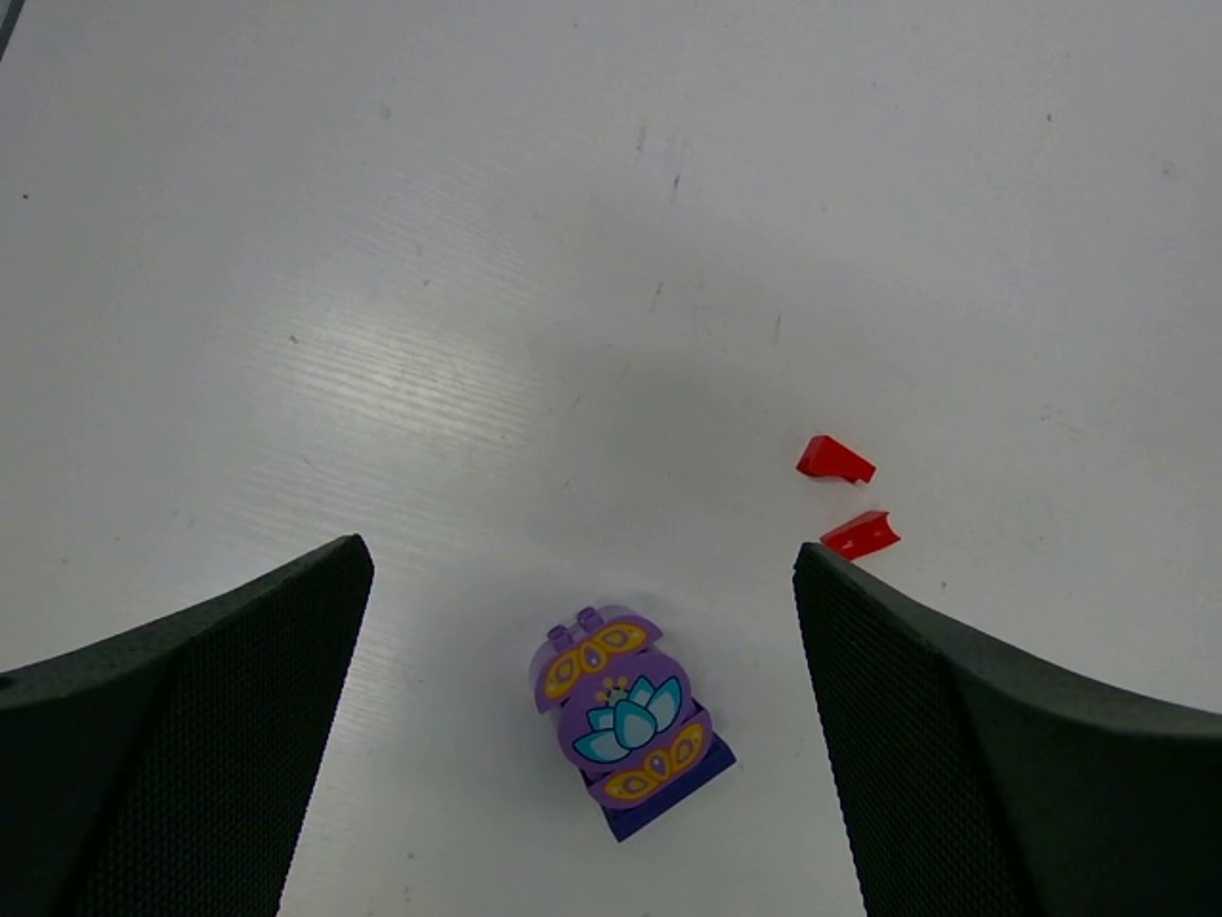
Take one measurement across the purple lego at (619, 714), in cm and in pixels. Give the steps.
True size ≈ 6.3 cm
Edge pixels: (561, 749), (686, 675)
Size in the image = √((686 − 561)² + (749 − 675)²) = 145 px
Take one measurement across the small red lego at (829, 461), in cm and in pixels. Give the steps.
True size ≈ 3.6 cm
Edge pixels: (805, 449), (869, 481)
Size in the image = √((869 − 805)² + (481 − 449)²) = 72 px
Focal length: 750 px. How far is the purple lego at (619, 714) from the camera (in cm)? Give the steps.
Distance from the camera = focal length × true size ÷ size in the image = 750 × 6.3 ÷ 145 = 32.6 cm
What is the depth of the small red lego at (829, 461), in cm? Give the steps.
Distance from the camera = focal length × true size ÷ size in the image = 750 × 3.6 ÷ 72 = 37.5 cm
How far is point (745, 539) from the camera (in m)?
0.37
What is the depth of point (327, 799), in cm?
33.2
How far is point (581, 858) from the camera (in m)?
0.35
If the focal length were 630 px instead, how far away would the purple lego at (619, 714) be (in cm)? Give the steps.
Distance from the camera = focal length × true size ÷ size in the image = 630 × 6.3 ÷ 145 = 27.4 cm
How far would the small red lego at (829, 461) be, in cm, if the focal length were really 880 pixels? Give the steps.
Distance from the camera = focal length × true size ÷ size in the image = 880 × 3.6 ÷ 72 = 44.0 cm
